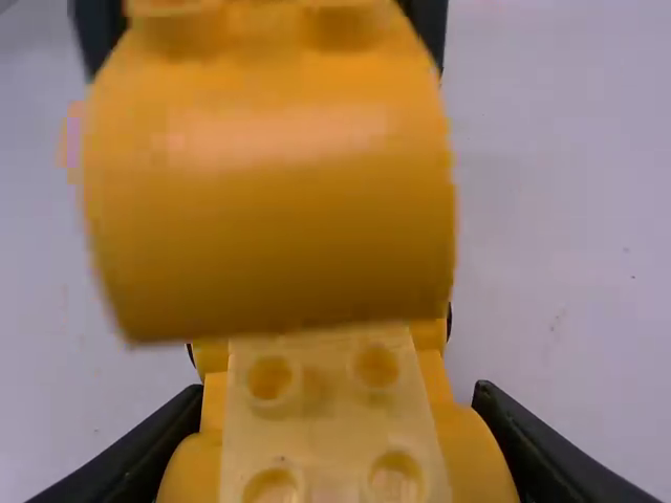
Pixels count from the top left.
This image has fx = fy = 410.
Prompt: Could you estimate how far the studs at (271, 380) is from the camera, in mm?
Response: Close to 68 mm.

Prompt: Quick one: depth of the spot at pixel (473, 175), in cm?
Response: Roughly 16.1 cm from the viewpoint.

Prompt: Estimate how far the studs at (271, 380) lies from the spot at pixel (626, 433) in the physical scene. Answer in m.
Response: Somewhere around 0.089 m.

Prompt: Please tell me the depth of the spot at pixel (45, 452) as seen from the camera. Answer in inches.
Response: Approximately 3.8 in.

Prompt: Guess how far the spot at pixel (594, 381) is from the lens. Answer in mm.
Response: 106 mm or so.

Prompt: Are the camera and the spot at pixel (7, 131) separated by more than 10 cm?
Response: yes

